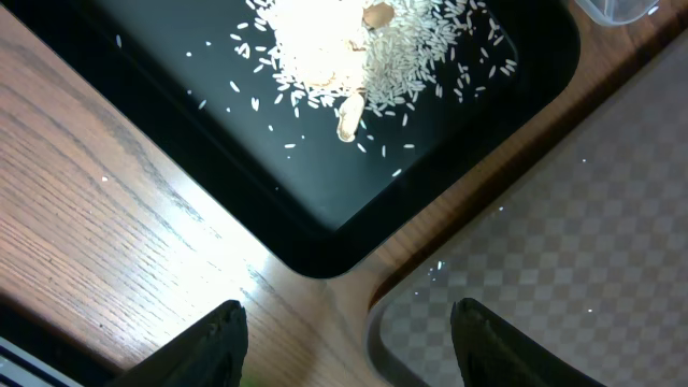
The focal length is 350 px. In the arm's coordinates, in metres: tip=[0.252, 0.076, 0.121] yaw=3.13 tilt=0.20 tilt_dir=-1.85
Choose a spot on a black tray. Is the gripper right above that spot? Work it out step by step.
Black tray: at (320, 203)
Where the gripper would land: (334, 193)
Gap right in the picture ≈ -0.009 m
Gap up in the picture ≈ -0.007 m
Picture right, in the arm's axes = (cos(yaw), sin(yaw)) = (cos(3.13), sin(3.13)) = (-1.000, 0.012)
Picture up, in the arm's axes = (-sin(yaw), cos(yaw)) = (-0.012, -1.000)
Move = gap right × picture right + gap up × picture up = -0.009 × (-1.000, 0.012) + (-0.007) × (-0.012, -1.000) = (0.009, 0.007) m
New position = tip + move = (0.252, 0.076) + (0.009, 0.007) = (0.261, 0.083) m
Distance to move = √(0.009² + 0.007²) = 0.011 m
Lined up (within 0.02 m)? 0.011 < 0.02, so yes
